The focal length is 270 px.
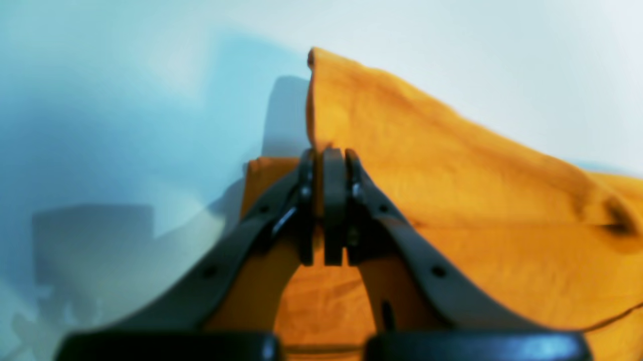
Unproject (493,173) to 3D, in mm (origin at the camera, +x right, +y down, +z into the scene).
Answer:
(109, -6, 178)

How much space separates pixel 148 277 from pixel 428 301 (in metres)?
0.146

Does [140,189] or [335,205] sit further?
[140,189]

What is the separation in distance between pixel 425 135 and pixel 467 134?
0.031 metres

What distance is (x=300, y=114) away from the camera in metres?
0.155

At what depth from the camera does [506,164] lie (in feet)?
0.593

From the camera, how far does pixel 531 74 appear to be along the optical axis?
0.192 metres

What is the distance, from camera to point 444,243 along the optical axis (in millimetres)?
172

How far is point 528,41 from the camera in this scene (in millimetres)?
190

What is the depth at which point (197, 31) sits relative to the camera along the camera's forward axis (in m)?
0.140

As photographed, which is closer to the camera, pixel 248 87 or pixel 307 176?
pixel 307 176

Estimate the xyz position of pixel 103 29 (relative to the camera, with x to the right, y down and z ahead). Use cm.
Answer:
(-10.9, -7.6, 13.2)

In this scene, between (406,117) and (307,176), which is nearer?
(307,176)

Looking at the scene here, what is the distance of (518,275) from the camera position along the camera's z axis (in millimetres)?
185

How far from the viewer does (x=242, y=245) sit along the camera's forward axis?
7.1 centimetres

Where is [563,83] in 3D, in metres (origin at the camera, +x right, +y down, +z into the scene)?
(0.175, -0.074, 0.199)

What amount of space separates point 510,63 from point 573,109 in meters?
0.067

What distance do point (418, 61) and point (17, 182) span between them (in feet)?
0.738

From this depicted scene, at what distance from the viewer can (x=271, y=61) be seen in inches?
5.92

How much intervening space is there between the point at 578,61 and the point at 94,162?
1.059ft

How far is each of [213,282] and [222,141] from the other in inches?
4.06
